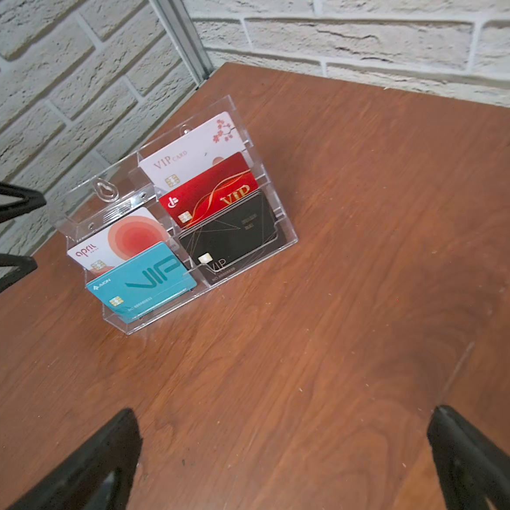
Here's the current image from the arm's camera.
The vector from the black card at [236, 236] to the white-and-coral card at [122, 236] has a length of 9.9 cm.
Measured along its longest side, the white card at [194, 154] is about 8.8 cm.
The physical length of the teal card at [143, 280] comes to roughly 8.7 cm.
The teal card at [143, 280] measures 5.5 cm across.
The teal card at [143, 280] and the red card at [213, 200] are 9.6 cm apart.
